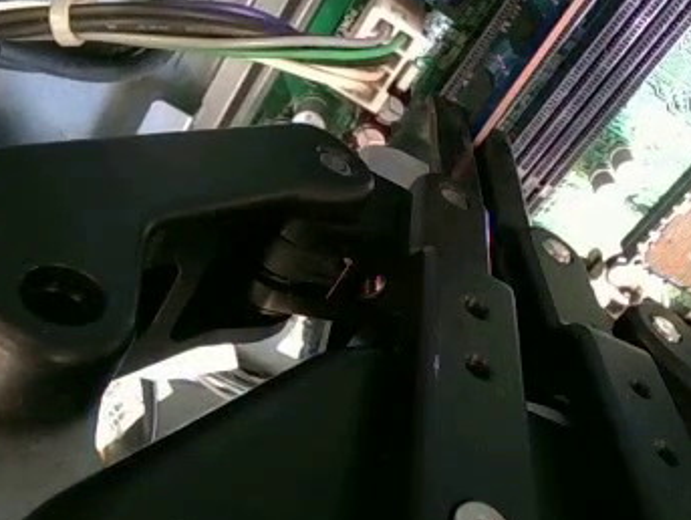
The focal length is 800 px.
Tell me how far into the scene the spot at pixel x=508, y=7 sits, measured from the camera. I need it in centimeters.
About 15.8 centimeters from the camera.
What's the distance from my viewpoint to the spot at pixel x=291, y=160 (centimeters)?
Its depth is about 10.5 centimeters.
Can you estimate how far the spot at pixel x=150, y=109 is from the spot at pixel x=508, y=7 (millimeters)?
Roughly 91 millimeters in a straight line.
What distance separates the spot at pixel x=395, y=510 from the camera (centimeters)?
I'd estimate 6.8 centimeters.
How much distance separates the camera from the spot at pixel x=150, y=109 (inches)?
7.8 inches.
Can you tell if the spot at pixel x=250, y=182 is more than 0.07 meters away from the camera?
Yep.
